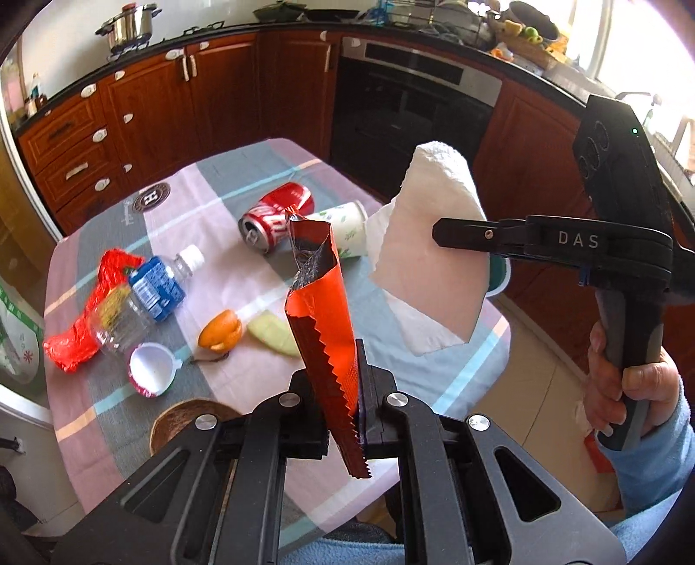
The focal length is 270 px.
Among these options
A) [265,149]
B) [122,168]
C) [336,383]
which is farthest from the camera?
[122,168]

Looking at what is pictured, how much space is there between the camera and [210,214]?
0.365m

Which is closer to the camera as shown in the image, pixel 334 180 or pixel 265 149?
pixel 334 180

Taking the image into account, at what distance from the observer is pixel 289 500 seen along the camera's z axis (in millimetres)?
174

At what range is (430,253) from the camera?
17.4 cm

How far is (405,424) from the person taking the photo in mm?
67

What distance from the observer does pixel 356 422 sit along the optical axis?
0.071m

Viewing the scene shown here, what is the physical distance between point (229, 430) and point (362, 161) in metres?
1.088

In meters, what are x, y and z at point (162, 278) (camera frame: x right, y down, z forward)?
(-0.180, -0.004, 0.229)

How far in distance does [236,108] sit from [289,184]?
1142 mm

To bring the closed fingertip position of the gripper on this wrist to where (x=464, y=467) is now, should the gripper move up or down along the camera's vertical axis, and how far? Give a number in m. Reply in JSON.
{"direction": "down", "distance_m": 0.018}

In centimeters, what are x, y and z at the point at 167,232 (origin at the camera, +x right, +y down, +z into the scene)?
(-25.9, -7.5, 33.8)

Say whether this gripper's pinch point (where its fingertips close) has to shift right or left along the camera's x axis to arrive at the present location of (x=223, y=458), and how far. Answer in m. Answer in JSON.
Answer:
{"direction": "left", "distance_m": 0.033}

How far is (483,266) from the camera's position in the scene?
0.501 feet

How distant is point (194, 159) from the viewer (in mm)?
1108

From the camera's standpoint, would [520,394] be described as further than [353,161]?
No

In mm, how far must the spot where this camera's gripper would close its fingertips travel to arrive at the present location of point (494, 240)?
107

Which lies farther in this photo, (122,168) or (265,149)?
(122,168)

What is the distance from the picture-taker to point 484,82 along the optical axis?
0.479m

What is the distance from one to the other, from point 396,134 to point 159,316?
0.880 metres

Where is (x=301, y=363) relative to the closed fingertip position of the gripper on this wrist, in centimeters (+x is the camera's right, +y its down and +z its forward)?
(-3.7, 4.5, 12.2)

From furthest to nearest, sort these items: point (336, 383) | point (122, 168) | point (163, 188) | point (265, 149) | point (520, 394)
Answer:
1. point (122, 168)
2. point (520, 394)
3. point (265, 149)
4. point (163, 188)
5. point (336, 383)

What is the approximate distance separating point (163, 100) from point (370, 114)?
0.892 m

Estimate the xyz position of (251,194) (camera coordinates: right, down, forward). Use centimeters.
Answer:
(-14.2, -14.2, 39.8)

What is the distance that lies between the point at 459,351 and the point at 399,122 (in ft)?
2.592

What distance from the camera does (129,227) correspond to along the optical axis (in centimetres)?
34.2

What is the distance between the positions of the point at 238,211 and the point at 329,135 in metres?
0.860
